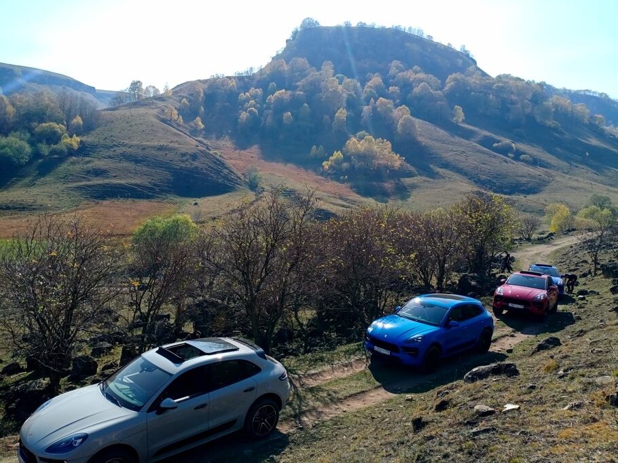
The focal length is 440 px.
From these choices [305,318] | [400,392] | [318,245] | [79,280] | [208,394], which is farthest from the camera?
[305,318]

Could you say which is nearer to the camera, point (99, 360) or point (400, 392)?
point (400, 392)

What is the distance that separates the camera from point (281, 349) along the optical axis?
561 inches

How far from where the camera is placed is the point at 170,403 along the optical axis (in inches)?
237

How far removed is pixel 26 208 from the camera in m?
74.1

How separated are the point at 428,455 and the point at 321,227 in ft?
36.7

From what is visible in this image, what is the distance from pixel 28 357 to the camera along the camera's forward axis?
12516mm

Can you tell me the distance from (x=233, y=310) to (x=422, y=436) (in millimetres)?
9341

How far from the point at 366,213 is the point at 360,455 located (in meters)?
13.7

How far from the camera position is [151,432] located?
596 centimetres

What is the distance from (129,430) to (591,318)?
15.1m

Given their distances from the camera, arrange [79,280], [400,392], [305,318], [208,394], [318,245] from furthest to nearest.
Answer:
1. [305,318]
2. [318,245]
3. [79,280]
4. [400,392]
5. [208,394]

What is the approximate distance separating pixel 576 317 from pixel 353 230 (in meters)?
8.42

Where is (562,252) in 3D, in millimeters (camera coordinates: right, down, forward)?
(24178, 2039, 41812)

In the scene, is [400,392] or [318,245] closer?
[400,392]

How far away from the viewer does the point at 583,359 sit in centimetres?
817

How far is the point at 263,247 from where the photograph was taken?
1257 cm

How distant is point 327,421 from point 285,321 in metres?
7.69

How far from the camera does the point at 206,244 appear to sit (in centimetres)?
1820

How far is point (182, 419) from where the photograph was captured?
6270 mm

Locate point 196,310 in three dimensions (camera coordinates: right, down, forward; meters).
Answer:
(-4.13, 2.91, 16.12)

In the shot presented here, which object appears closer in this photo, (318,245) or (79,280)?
(79,280)

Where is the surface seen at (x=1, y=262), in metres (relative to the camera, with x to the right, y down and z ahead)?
(-8.34, 0.84, 11.91)
